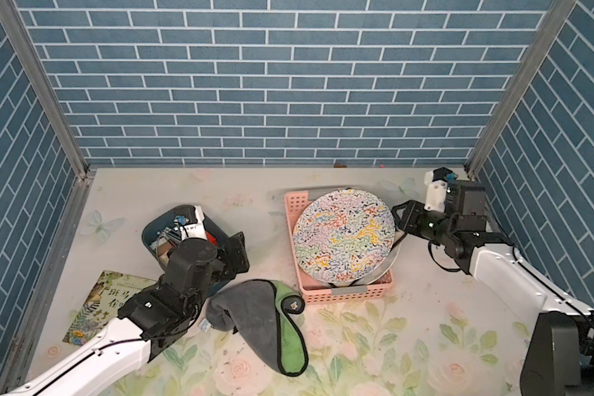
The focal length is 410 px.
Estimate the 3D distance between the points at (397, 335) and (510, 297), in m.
0.388
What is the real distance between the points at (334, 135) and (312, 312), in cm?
51.4
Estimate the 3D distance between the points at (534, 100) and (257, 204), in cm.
73.8
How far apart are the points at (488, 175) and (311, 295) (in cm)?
69.4
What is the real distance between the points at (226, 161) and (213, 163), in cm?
4.2
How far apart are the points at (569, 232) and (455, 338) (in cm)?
33.4
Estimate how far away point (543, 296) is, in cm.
51.0
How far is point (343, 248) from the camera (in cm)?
97.6
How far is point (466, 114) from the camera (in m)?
1.131
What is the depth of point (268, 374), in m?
0.856
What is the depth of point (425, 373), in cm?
85.8
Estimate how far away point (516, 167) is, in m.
1.074
